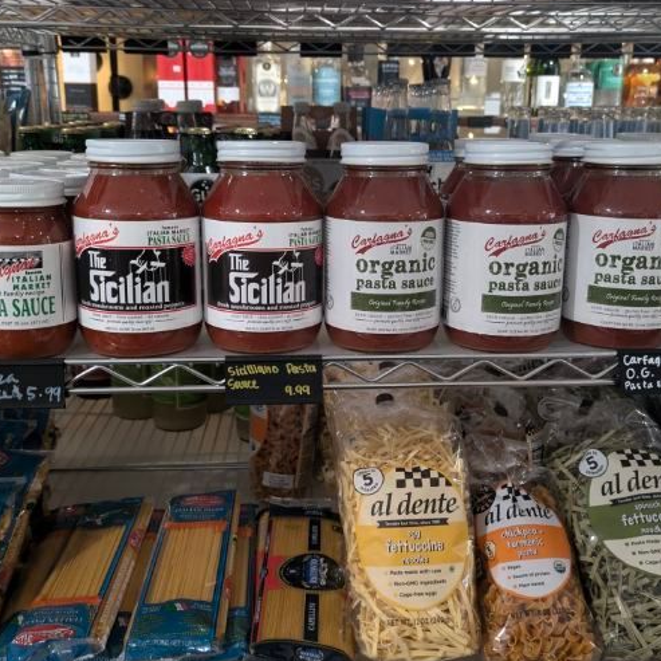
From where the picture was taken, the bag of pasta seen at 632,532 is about 84.7 centimeters away.
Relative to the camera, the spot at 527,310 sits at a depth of 75.6 centimeters.
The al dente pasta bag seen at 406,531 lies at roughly 82.9 centimeters from the camera.
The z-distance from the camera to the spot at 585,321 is 78.4 centimeters.
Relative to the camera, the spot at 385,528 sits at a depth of 83.0 centimeters.
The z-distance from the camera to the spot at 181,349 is 76.1 centimeters.
